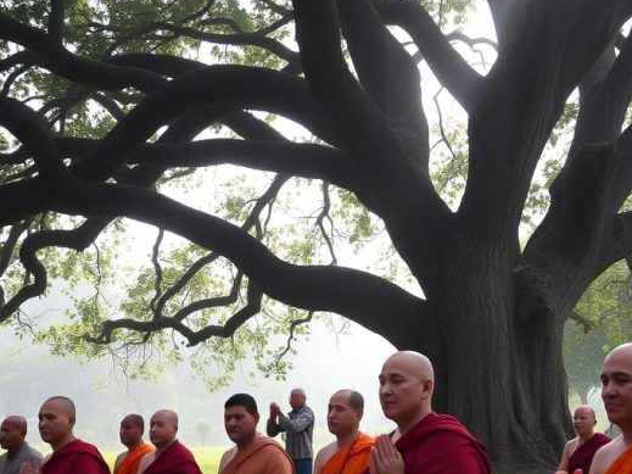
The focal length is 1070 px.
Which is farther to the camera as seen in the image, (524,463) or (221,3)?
(221,3)

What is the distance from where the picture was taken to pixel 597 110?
56.7ft

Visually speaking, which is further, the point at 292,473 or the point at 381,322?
the point at 381,322

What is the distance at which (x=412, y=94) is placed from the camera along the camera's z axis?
62.8 ft

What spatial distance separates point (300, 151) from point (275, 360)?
9.70 m

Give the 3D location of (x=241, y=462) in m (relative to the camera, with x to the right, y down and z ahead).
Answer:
(-0.65, 1.97, 9.37)

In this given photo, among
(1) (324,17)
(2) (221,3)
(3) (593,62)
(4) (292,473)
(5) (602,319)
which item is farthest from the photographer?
(5) (602,319)

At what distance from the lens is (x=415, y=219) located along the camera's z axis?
16266 mm

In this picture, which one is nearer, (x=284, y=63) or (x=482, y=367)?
(x=482, y=367)

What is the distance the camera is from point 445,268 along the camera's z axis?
16042mm

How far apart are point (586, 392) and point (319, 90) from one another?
166ft

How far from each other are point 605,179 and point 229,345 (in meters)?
16.2

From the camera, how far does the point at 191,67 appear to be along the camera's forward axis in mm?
18406

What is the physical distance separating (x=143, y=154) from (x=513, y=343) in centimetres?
655

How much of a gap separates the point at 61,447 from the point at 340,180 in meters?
9.05

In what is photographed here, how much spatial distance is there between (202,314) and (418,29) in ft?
40.8

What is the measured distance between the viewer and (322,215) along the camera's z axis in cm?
2640

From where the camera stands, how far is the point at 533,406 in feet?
53.6

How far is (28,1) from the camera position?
17151mm

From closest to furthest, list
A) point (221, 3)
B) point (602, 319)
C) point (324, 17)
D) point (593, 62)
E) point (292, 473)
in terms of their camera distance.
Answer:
point (292, 473) < point (324, 17) < point (593, 62) < point (221, 3) < point (602, 319)

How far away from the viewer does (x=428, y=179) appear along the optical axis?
1675cm

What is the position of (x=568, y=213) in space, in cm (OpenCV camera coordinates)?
(375, -35, 1585)

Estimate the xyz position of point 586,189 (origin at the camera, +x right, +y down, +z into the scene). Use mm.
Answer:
(3777, -665, 14877)
